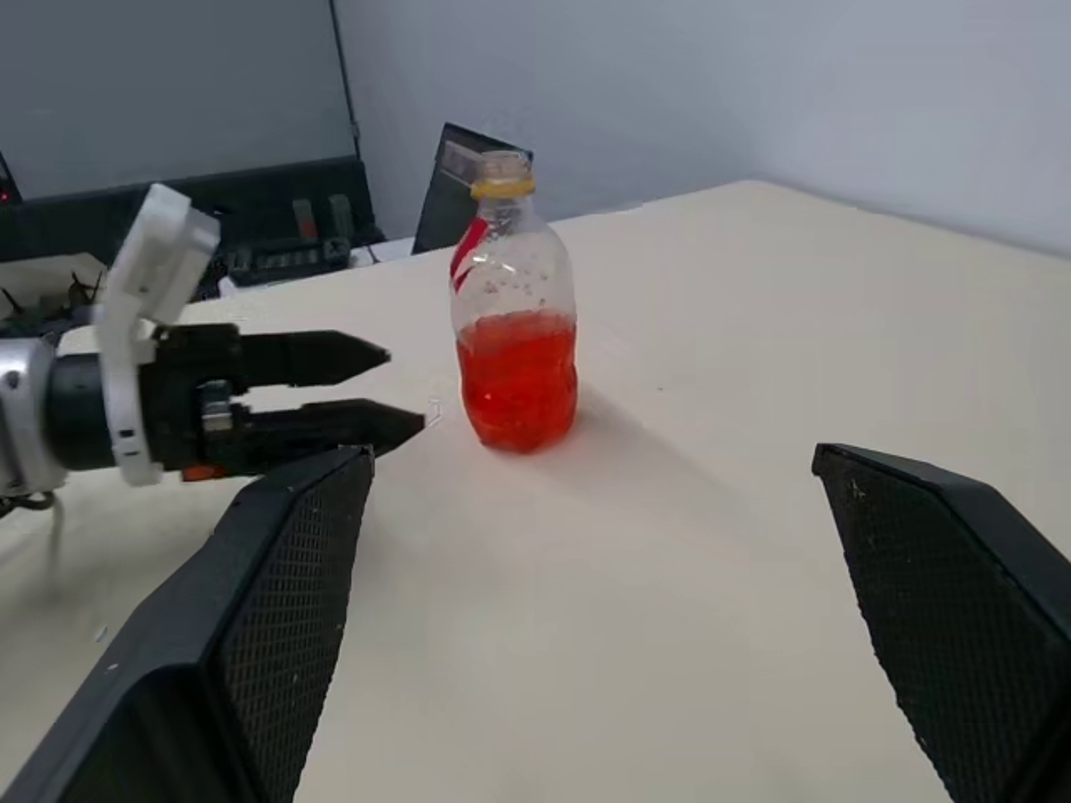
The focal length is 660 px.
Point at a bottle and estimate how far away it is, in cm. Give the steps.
Position in the image: (514, 317)
Edge pixels: (496, 151), (528, 452)
Span in pixels = √((528 - 496)² + (452 - 151)²) = 303 px
Real span ≈ 16.7 cm
Depth = focal length · real span / span in pixels = 660 · 16.7 / 303 = 36.4 cm
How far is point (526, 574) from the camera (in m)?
0.307
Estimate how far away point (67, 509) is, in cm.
36.6
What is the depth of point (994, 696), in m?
0.065
